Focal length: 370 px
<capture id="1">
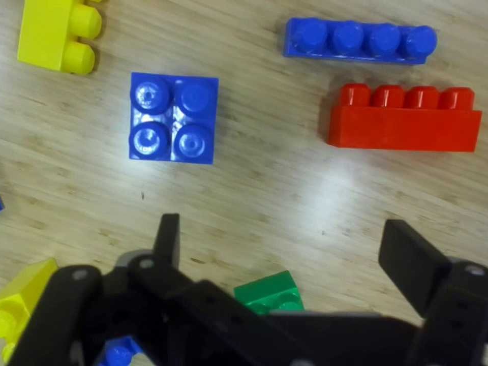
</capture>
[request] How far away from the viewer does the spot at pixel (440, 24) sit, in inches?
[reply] 14.5 inches
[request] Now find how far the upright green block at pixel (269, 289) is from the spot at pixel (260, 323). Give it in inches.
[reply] 12.3 inches
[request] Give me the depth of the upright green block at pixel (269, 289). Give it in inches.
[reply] 15.2 inches
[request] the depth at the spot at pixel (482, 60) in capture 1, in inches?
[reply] 15.0 inches
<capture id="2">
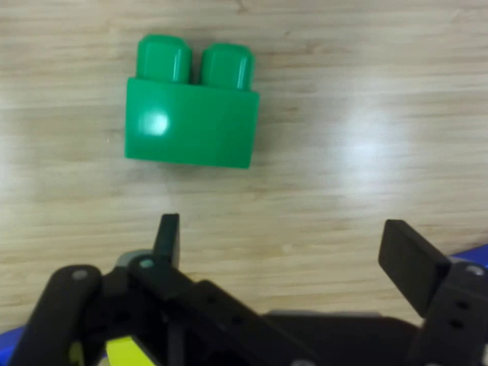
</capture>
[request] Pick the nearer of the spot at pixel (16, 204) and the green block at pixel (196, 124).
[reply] The green block at pixel (196, 124)
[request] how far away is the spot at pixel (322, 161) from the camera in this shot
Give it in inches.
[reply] 9.1 inches
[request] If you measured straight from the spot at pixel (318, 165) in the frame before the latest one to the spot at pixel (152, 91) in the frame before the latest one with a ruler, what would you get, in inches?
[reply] 8.0 inches
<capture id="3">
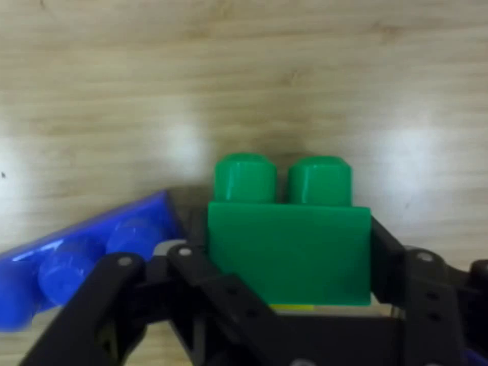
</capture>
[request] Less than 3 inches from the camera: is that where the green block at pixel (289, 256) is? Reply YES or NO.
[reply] NO
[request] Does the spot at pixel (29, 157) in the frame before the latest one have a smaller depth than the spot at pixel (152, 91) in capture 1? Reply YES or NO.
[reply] YES
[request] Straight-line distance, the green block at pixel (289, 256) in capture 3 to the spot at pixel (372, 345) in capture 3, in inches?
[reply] 2.2 inches
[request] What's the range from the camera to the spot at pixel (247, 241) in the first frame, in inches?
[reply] 15.8 inches
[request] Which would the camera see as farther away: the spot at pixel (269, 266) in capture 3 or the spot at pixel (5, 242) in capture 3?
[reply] The spot at pixel (5, 242) in capture 3
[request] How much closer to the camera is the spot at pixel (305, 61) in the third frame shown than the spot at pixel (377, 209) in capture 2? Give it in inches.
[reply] 3.0 inches
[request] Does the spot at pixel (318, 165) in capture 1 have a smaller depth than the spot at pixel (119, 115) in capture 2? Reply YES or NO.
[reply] NO
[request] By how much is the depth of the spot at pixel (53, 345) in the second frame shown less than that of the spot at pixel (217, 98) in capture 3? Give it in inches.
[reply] 3.8 inches
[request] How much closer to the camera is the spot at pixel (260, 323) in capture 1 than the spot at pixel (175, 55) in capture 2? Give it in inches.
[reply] 3.4 inches
